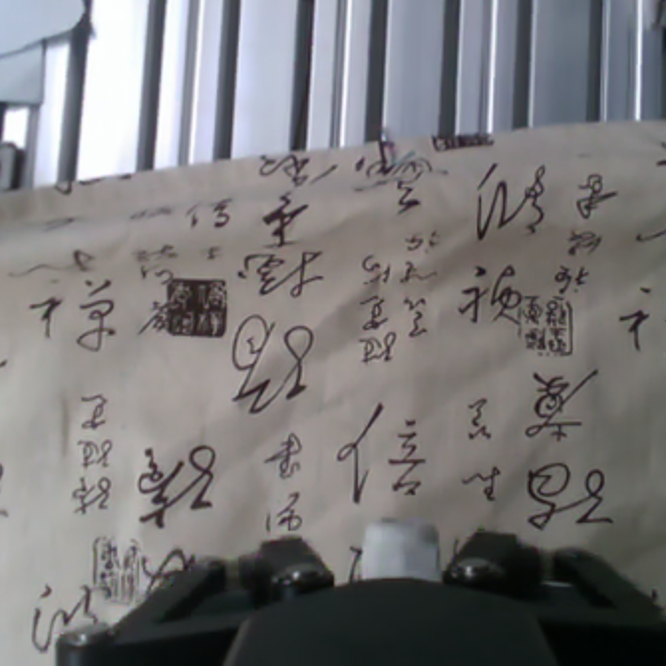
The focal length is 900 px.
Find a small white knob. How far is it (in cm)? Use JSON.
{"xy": [398, 545], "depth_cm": 28.5}
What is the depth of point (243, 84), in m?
0.479
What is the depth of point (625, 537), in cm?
44.9
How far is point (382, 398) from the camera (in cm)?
45.5
